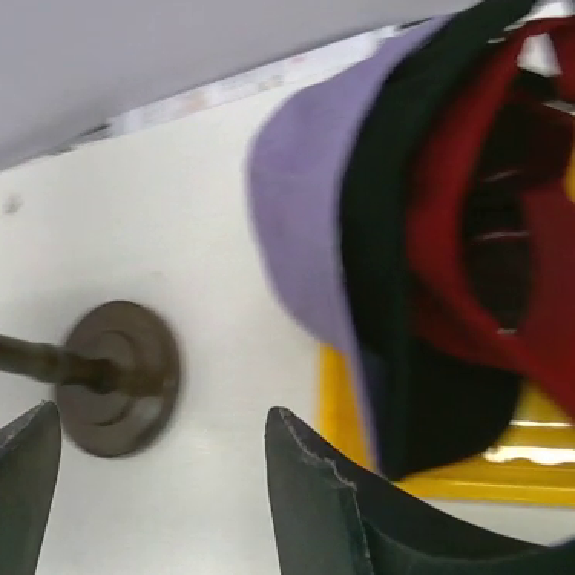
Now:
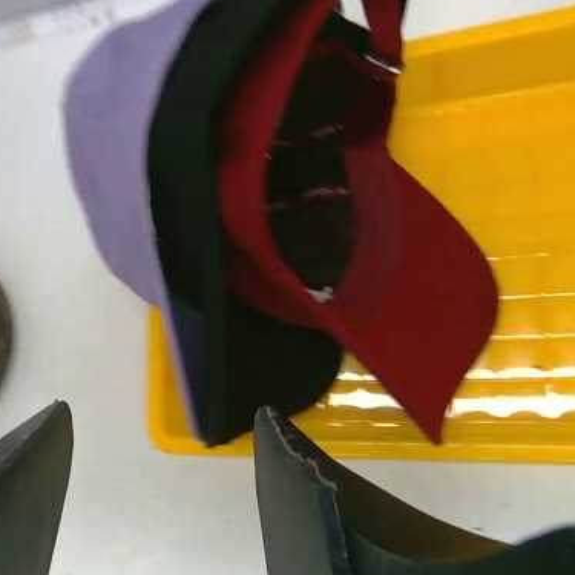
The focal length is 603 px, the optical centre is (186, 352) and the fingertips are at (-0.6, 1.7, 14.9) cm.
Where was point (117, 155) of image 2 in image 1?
[307, 205]
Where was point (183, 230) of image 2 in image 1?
[371, 272]
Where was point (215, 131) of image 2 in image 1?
[407, 179]
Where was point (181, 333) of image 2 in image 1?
[367, 370]
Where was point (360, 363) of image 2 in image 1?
[548, 405]
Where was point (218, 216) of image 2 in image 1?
[406, 258]
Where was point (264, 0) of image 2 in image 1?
[455, 57]
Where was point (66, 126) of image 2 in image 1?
[251, 181]
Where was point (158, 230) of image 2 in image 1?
[347, 272]
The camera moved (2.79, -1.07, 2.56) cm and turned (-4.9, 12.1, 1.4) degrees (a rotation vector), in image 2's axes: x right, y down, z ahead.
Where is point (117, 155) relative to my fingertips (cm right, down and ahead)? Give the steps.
Match in image 1: (307, 205)
Lens distortion: small
Corrected for the turn = (307, 205) rotated by (4.9, -12.1, -1.4) degrees = (175, 151)
Parallax in x = 175 - 117 = 58 px
Pixels from centre = 175 - 186 = -11 px
Depth = (focal length * move right - pixels from centre * move ahead) / parallax = (603 * 2.79 - (-11) * 2.56) / 58 = (1682.37 - (-28.16)) / 58 = 1710.53 / 58 = 29.5 cm
Right of the camera = (x - centre x) * depth / focal length = (117 - 186) * 29.5 / 603 = -3.4 cm
Down from the camera = (y - centre y) * depth / focal length = (155 - 352) * 29.5 / 603 = -9.6 cm
From the fingertips = (right, down, depth) - fingertips = (-3.4, -9.6, 29.5) - (-0.6, 1.7, 14.9) = (-2.8, -11.3, 14.6) cm
Would closing now pinch that exact spot? no
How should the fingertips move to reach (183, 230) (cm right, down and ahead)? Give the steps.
Match in image 1: (371, 272)
Lens distortion: small
Corrected for the turn = (371, 272) rotated by (4.9, -12.1, -1.4) degrees = (237, 220)
Parallax in x = 237 - 183 = 54 px
Pixels from centre = 237 - 186 = 51 px
Depth = (focal length * move right - pixels from centre * move ahead) / parallax = (603 * 2.79 - 51 * 2.56) / 54 = (1682.37 - 130.56) / 54 = 1551.81 / 54 = 28.7 cm
Right of the camera = (x - centre x) * depth / focal length = (183 - 186) * 28.7 / 603 = -0.1 cm
Down from the camera = (y - centre y) * depth / focal length = (230 - 352) * 28.7 / 603 = -5.8 cm
From the fingertips = (right, down, depth) - fingertips = (-0.1, -5.8, 28.7) - (-0.6, 1.7, 14.9) = (0.5, -7.5, 13.8) cm
Would closing now pinch that exact spot? no
